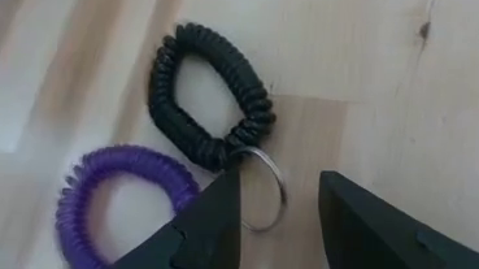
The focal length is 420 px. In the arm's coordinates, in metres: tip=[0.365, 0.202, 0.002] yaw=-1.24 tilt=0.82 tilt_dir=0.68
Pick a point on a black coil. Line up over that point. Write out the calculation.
Black coil: pixel (208, 150)
Spot straight below the gripper: (294, 196)
Gap right in the image ~ -0.025 m
Gap up in the image ~ 0.015 m
Image right, in the arm's axes = (cos(yaw), sin(yaw)) = (cos(-1.24), sin(-1.24)) = (0.325, -0.946)
Image up, in the arm's axes = (-sin(yaw), cos(yaw)) = (0.946, 0.325)
Move = gap right * image right + gap up * image up = -0.025 * (0.325, -0.946) + 0.015 * (0.946, 0.325) = (0.006, 0.029) m
Target = tip + move = (0.365, 0.202) + (0.006, 0.029) = (0.371, 0.231) m
Distance to move = sqrt(0.006**2 + 0.029**2) = 0.030 m
Lined up already (within 0.02 m)? 0.030 >= 0.02, so no
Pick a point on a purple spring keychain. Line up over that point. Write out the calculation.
Purple spring keychain: pixel (113, 161)
Spot straight below the gripper: (294, 196)
Gap right in the image ~ -0.061 m
Gap up in the image ~ 0.014 m
Image right, in the arm's axes = (cos(yaw), sin(yaw)) = (cos(-1.24), sin(-1.24)) = (0.325, -0.946)
Image up, in the arm's axes = (-sin(yaw), cos(yaw)) = (0.946, 0.325)
Move = gap right * image right + gap up * image up = -0.061 * (0.325, -0.946) + 0.014 * (0.946, 0.325) = (-0.007, 0.062) m
Target = tip + move = (0.365, 0.202) + (-0.007, 0.062) = (0.358, 0.264) m
Distance to move = sqrt((-0.007)**2 + 0.062**2) = 0.062 m
Lined up already (within 0.02 m)? 0.062 >= 0.02, so no
